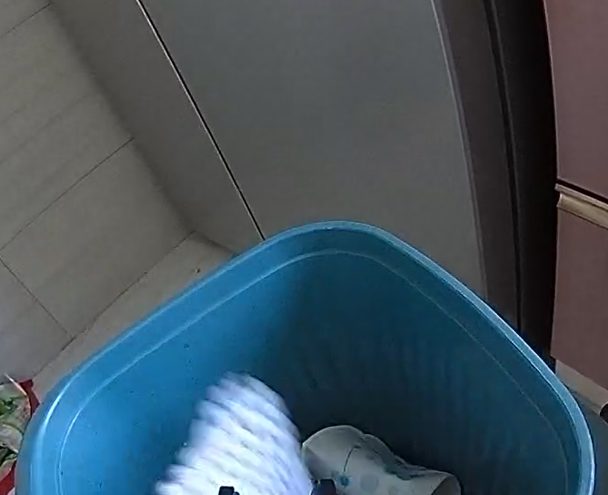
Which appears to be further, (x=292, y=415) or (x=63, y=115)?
(x=63, y=115)

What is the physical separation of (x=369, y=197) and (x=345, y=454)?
46.3 centimetres

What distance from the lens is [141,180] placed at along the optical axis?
1.344m

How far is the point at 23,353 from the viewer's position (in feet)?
4.190

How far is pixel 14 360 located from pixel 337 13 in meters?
1.179

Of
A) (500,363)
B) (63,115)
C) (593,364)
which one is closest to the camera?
(500,363)

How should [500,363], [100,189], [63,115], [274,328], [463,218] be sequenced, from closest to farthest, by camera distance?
[500,363]
[274,328]
[463,218]
[63,115]
[100,189]

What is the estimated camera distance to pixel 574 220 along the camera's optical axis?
1.924ft

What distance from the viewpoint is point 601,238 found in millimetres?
570

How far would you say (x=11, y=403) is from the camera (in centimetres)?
121.0

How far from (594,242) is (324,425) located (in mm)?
428

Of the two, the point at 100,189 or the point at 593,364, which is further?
the point at 100,189

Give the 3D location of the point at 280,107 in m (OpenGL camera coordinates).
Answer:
(-0.029, 0.186, -0.726)

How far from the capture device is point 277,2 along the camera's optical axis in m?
0.574

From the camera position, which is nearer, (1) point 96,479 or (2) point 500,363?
(2) point 500,363

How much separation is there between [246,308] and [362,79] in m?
0.376

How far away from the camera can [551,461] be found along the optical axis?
16.5 cm

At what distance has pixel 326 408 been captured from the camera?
0.316 m

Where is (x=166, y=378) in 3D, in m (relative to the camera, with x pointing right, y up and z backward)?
(-0.068, -0.064, -0.265)

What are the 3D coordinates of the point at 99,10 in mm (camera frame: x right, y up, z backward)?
(-348, 440, -892)

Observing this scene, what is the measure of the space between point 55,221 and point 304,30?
0.894m

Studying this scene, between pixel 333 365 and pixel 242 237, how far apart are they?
90.9 cm

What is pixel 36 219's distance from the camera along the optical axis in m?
1.200
